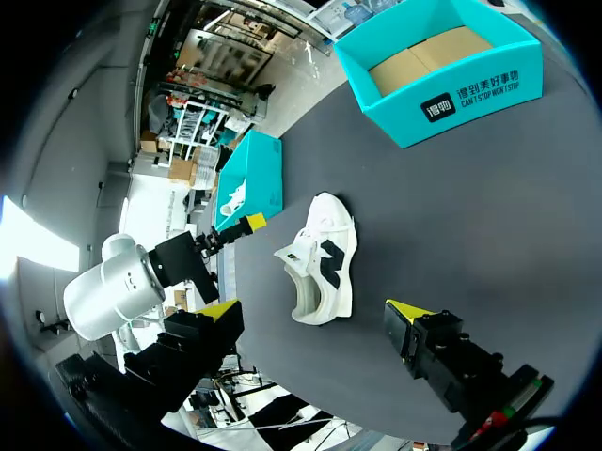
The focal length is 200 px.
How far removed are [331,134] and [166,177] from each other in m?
4.960

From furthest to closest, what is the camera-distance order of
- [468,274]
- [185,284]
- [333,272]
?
[185,284], [333,272], [468,274]

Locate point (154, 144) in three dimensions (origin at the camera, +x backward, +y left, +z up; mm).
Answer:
(-3064, 3620, 1983)

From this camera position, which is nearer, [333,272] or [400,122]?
[400,122]

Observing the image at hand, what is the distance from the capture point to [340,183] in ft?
1.527

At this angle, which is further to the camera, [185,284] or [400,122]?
[185,284]

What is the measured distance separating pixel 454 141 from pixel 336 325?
46.7 cm

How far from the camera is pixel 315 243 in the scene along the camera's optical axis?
1.282ft

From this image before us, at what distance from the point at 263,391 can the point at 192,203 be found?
11.491ft

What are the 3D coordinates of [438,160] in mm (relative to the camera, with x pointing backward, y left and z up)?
(-288, -224, 128)

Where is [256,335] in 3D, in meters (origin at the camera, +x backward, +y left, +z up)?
(-0.739, 0.248, -0.450)

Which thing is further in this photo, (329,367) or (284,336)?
(284,336)

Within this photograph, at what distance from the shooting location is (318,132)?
21.62 inches

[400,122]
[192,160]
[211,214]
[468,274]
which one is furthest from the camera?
[192,160]

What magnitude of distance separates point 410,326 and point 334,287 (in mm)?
316

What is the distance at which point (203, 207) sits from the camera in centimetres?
327.2

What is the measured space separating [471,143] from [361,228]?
0.942 feet

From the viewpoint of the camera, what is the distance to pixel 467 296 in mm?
234

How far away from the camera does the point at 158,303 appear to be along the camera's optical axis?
0.665 ft

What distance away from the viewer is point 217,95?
7.583ft

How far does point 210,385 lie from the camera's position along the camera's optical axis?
5.147 ft

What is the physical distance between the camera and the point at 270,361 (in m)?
0.645

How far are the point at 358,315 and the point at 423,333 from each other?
1.195 ft
